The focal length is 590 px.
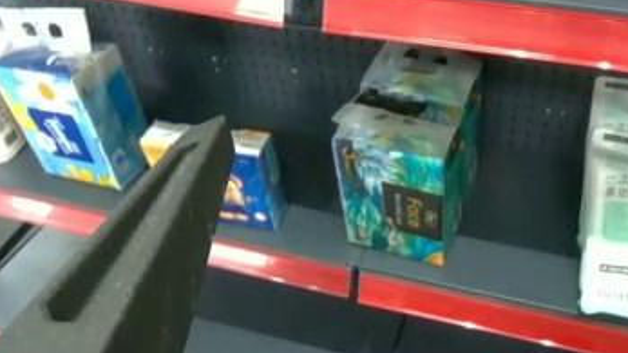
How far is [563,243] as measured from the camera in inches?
28.81

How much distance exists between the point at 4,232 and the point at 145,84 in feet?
2.316

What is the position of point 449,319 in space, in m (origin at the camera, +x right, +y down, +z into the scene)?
(0.165, 0.172, 0.703)

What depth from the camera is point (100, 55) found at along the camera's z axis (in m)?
0.810

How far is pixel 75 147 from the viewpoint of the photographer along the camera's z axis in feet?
2.804

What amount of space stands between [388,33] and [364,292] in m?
0.368

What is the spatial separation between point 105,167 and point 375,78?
39.4 centimetres

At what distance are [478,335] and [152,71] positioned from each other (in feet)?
2.311

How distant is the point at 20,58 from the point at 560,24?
2.210ft

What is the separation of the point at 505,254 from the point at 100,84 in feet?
1.838

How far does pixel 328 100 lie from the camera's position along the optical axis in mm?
908

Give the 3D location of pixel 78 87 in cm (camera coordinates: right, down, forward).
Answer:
(-27.9, -10.8, 78.3)

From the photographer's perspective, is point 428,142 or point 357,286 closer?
point 428,142

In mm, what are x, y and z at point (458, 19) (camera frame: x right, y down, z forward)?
(114, -123, 452)

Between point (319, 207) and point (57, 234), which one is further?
point (57, 234)

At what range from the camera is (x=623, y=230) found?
0.646 m

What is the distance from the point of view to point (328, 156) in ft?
2.929

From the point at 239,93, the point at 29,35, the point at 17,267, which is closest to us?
the point at 29,35

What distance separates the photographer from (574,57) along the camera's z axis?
1.389 ft

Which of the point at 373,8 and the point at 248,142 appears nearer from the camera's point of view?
the point at 373,8

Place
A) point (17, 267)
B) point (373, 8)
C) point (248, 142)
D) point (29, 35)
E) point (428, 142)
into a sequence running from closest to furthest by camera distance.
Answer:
point (373, 8), point (428, 142), point (248, 142), point (29, 35), point (17, 267)

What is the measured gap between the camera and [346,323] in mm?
1067

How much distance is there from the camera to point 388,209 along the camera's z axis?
69.4cm
